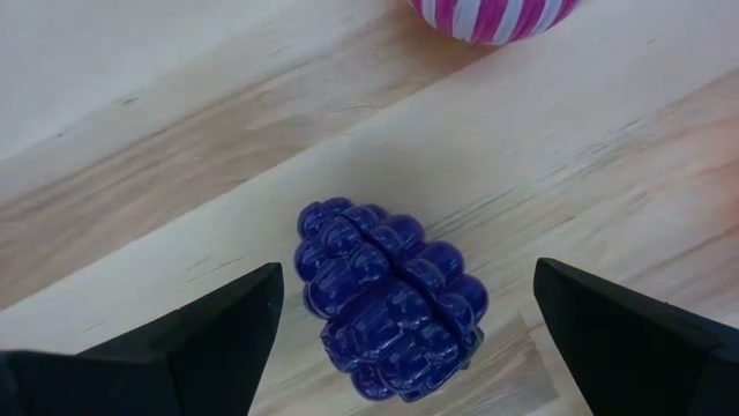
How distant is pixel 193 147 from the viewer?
0.13 metres

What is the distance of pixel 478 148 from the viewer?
0.430 feet

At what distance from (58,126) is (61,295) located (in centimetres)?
6.1

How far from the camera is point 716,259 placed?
0.14 metres

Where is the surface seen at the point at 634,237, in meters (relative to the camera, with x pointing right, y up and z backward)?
(0.098, -0.009, -0.138)

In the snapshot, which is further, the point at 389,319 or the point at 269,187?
the point at 269,187

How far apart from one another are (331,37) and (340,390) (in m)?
0.13

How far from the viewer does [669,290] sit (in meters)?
0.14

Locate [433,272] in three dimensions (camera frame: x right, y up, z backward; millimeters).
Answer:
(16, -16, -98)

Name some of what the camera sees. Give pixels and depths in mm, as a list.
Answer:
- bench (151, 173): 129 mm
- purple berry (390, 303): 96 mm

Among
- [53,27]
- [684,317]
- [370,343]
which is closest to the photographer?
[684,317]

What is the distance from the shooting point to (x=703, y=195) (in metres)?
0.14

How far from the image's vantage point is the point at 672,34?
12.7 centimetres

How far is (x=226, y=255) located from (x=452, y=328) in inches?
3.31

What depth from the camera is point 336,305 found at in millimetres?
100

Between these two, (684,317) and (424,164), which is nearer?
(684,317)

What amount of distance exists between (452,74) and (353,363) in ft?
0.32

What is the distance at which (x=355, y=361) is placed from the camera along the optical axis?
10.0 centimetres
